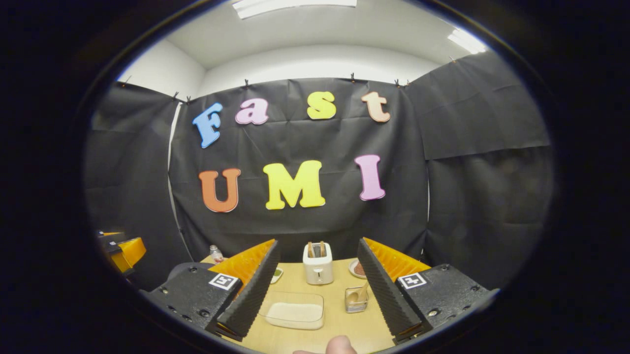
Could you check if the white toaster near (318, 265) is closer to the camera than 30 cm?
No.
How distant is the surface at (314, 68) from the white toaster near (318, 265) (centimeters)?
Around 165.4 cm.
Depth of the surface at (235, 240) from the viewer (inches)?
Around 34.3 in.
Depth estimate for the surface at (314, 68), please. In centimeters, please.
Around 109.6 cm.
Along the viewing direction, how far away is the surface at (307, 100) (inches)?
Around 40.0 in.
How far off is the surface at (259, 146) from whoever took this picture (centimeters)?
Around 95.8 cm.
